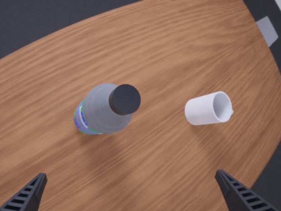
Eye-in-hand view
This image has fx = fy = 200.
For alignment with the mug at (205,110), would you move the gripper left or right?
right
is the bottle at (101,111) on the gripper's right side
no
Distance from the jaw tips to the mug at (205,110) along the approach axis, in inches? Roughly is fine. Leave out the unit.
11
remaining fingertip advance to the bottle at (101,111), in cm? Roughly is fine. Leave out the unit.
12
